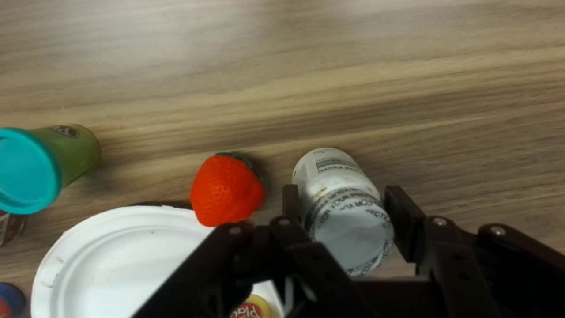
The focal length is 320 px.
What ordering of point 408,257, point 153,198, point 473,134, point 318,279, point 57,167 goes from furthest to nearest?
1. point 153,198
2. point 473,134
3. point 57,167
4. point 408,257
5. point 318,279

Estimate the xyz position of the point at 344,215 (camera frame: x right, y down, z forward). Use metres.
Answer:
(0.026, 0.024, 0.142)

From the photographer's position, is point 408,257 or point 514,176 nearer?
point 408,257

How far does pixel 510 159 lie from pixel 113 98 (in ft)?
0.897

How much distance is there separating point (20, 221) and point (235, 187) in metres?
0.184

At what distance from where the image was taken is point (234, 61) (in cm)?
20.9

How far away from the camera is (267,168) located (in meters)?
0.231

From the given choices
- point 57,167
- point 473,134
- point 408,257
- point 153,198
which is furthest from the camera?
point 153,198

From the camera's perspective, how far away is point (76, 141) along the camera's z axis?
209 millimetres

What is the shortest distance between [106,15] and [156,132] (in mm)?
79

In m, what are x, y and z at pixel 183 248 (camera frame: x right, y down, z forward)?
(-0.079, 0.068, 0.252)

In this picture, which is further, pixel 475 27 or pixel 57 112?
pixel 57 112

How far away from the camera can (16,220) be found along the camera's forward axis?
0.242 metres

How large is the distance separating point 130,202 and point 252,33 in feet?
0.499

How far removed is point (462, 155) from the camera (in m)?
0.221

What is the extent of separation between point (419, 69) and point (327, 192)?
113 millimetres

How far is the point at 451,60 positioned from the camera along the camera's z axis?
20.3 centimetres

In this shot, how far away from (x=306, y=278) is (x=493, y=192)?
19.9cm

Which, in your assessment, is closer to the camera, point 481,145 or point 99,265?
point 481,145

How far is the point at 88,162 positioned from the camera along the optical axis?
0.218 meters

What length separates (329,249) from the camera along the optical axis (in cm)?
14.7

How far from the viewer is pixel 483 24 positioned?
19.6 cm

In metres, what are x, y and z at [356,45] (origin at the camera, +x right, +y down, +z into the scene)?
(0.045, -0.073, 0.203)
